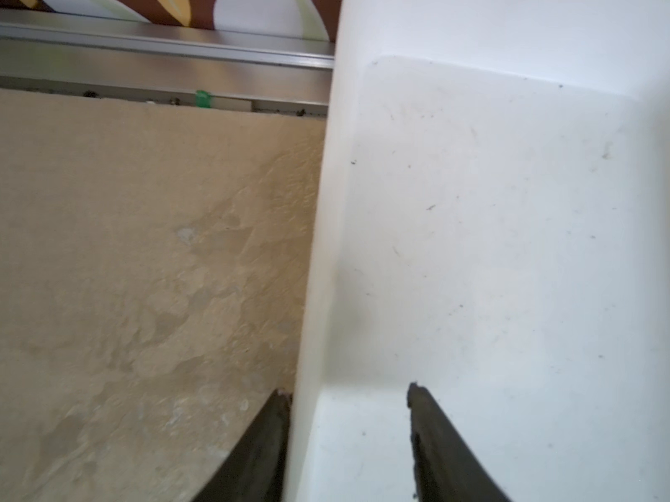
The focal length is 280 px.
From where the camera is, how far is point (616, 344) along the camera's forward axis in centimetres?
12.9

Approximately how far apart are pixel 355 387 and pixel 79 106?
0.624 feet

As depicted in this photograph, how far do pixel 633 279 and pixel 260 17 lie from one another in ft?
0.777

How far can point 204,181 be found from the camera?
14.5 cm

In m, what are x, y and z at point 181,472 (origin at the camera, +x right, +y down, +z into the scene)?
(-0.064, 0.087, 0.124)

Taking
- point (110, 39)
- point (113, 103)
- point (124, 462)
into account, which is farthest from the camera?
point (110, 39)

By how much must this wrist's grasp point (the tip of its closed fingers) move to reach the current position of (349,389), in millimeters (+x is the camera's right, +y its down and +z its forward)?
(0, 9, 32)

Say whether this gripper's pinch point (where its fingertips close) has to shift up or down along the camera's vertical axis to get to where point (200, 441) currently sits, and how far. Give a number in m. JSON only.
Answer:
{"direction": "down", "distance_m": 0.027}

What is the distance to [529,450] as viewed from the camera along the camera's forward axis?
0.122 meters

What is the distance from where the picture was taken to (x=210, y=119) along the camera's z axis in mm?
151

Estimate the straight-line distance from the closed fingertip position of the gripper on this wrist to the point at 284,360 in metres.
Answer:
0.046

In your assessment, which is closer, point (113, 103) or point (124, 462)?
point (124, 462)

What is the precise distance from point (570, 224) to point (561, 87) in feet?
0.229

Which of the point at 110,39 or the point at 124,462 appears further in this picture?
the point at 110,39

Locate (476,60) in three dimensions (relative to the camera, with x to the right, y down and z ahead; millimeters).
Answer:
(73, -92, 139)

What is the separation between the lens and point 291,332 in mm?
133

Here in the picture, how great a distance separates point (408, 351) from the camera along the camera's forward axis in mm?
130

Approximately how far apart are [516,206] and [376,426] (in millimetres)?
120

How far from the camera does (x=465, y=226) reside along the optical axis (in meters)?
0.137

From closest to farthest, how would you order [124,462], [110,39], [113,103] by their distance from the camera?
1. [124,462]
2. [113,103]
3. [110,39]

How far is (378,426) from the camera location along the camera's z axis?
126mm

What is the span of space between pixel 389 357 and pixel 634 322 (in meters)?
0.124

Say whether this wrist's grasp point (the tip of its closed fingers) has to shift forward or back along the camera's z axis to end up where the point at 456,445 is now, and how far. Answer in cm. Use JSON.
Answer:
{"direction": "back", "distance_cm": 2.9}

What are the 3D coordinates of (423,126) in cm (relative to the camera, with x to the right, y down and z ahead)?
(4.6, -6.1, 14.2)

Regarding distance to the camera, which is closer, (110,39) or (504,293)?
(504,293)

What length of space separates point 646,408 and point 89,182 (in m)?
0.286

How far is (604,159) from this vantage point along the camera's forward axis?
0.139 m
